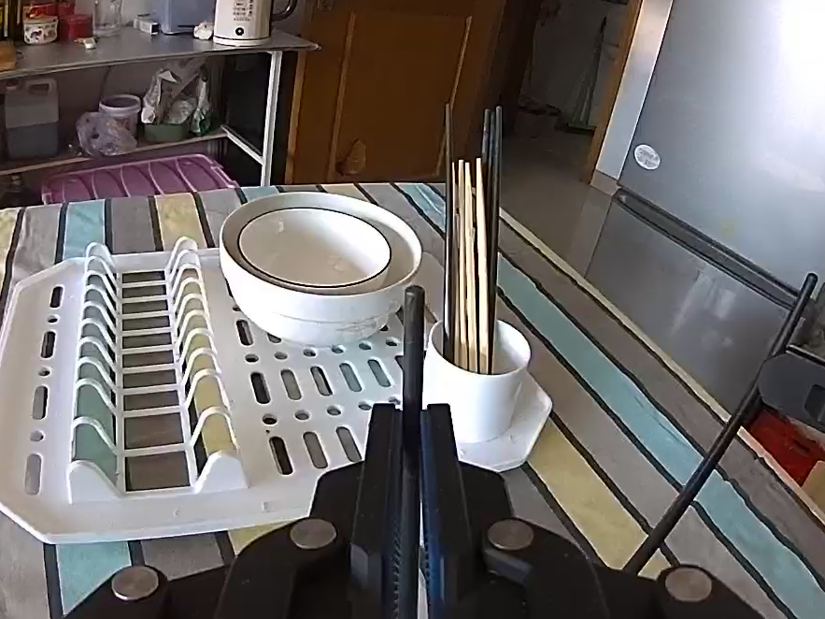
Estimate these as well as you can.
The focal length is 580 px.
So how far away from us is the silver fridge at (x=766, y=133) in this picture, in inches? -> 34.4
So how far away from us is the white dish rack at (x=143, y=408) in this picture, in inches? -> 13.8
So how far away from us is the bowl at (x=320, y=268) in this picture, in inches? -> 18.2
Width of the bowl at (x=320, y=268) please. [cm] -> 13.9
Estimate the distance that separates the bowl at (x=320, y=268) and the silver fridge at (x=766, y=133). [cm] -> 85.7
